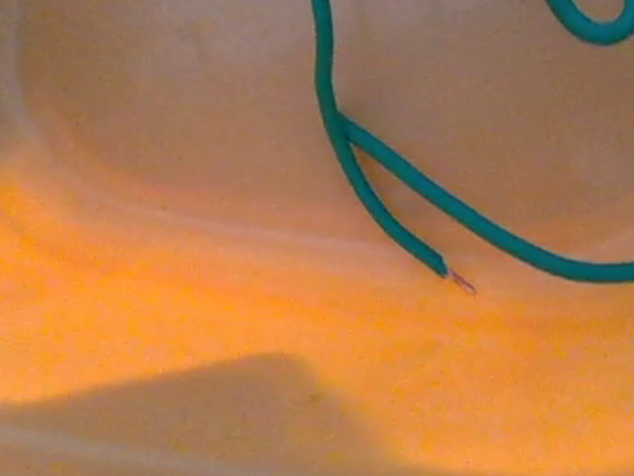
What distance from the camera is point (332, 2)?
126 mm

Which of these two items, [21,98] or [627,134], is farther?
[21,98]

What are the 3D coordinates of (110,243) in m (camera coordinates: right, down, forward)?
(-0.036, 0.001, 0.135)

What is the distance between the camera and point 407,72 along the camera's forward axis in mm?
124

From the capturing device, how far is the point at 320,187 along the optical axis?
130mm

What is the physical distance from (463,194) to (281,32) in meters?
0.042

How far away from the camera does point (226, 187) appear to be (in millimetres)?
134

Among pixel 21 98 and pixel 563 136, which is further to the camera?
pixel 21 98

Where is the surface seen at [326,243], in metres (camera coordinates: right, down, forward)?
(0.002, 0.001, 0.130)

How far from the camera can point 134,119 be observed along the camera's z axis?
0.137m

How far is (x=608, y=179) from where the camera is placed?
0.119 metres

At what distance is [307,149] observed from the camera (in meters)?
0.130

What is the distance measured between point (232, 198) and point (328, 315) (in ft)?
0.092

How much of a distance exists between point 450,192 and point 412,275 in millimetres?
16

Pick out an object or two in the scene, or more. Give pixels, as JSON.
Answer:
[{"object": "orange tray", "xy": [377, 375]}]

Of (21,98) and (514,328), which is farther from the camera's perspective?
(21,98)

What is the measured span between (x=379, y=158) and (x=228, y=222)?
0.029 meters

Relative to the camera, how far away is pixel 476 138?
123 millimetres
